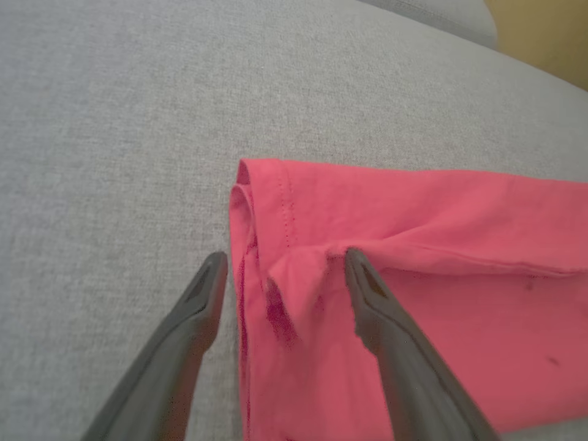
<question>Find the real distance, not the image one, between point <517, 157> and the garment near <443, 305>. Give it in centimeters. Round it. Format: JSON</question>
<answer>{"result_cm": 16}</answer>
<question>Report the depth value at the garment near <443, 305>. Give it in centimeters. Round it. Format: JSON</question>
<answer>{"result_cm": 15}</answer>
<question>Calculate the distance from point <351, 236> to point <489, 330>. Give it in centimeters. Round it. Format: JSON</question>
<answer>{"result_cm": 9}</answer>
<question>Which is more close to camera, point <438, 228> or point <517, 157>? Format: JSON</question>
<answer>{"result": "point <438, 228>"}</answer>
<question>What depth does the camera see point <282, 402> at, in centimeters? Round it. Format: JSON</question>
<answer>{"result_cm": 11}</answer>
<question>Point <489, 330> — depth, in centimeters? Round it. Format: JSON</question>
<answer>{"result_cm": 15}</answer>
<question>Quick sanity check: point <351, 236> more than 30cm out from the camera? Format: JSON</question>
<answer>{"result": false}</answer>
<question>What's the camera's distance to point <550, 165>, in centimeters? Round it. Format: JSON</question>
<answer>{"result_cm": 24}</answer>
